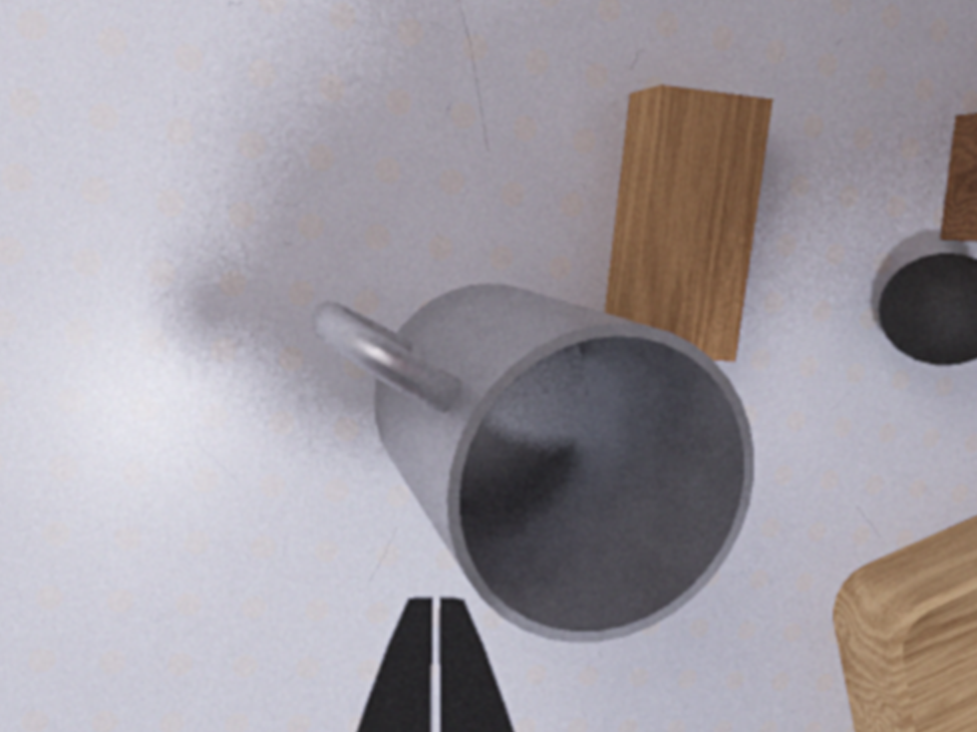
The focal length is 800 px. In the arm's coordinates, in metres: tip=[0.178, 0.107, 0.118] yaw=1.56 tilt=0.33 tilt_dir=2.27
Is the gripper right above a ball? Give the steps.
Ball: at (945, 309)
Going straight down, the gripper lands at: (337, 415)
Offset right in the image ≈ 0.214 m
Offset up in the image ≈ 0.034 m
Image right, in the arm's axes = (cos(yaw), sin(yaw)) = (cos(1.56), sin(1.56)) = (0.011, 1.000)
Image up, in the arm's axes = (-sin(yaw), cos(yaw)) = (-1.000, 0.011)
Move = offset right × image right + offset up × image up = 0.214 × (0.011, 1.000) + 0.034 × (-1.000, 0.011) = (-0.032, 0.214) m
Target = tip + move = (0.178, 0.107) + (-0.032, 0.214) = (0.146, 0.321) m
Distance to move = √((-0.032)² + 0.214²) = 0.216 m
Lined up (within 0.02 m)? 0.216 ≥ 0.02, so no
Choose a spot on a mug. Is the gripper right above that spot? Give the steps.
Mug: at (560, 454)
Going straight down, the gripper lands at: (337, 415)
Offset right in the image ≈ 0.082 m
Offset up in the image ≈ -0.019 m
Image right, in the arm's axes = (cos(yaw), sin(yaw)) = (cos(1.56), sin(1.56)) = (0.011, 1.000)
Image up, in the arm's axes = (-sin(yaw), cos(yaw)) = (-1.000, 0.011)
Move = offset right × image right + offset up × image up = 0.082 × (0.011, 1.000) + (-0.019) × (-1.000, 0.011) = (0.020, 0.082) m
Target = tip + move = (0.178, 0.107) + (0.020, 0.082) = (0.198, 0.189) m
Distance to move = √(0.020² + 0.082²) = 0.084 m
Lined up (within 0.02 m)? 0.084 ≥ 0.02, so no
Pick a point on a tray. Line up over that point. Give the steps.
Tray: at (957, 666)
Going straight down, the gripper lands at: (337, 415)
Offset right in the image ≈ 0.276 m
Offset up in the image ≈ -0.135 m
Image right, in the arm's axes = (cos(yaw), sin(yaw)) = (cos(1.56), sin(1.56)) = (0.011, 1.000)
Image up, in the arm's axes = (-sin(yaw), cos(yaw)) = (-1.000, 0.011)
Move = offset right × image right + offset up × image up = 0.276 × (0.011, 1.000) + (-0.135) × (-1.000, 0.011) = (0.138, 0.275) m
Target = tip + move = (0.178, 0.107) + (0.138, 0.275) = (0.316, 0.382) m
Distance to move = √(0.138² + 0.275²) = 0.308 m
Lined up already (within 0.02 m)? 0.308 ≥ 0.02, so no
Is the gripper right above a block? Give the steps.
Block: at (689, 213)
Going straight down, the gripper lands at: (337, 415)
Offset right in the image ≈ 0.119 m
Offset up in the image ≈ 0.068 m
Image right, in the arm's axes = (cos(yaw), sin(yaw)) = (cos(1.56), sin(1.56)) = (0.011, 1.000)
Image up, in the arm's axes = (-sin(yaw), cos(yaw)) = (-1.000, 0.011)
Move = offset right × image right + offset up × image up = 0.119 × (0.011, 1.000) + 0.068 × (-1.000, 0.011) = (-0.067, 0.120) m
Target = tip + move = (0.178, 0.107) + (-0.067, 0.120) = (0.111, 0.227) m
Distance to move = √((-0.067)² + 0.120²) = 0.137 m
Lined up (within 0.02 m)? 0.137 ≥ 0.02, so no
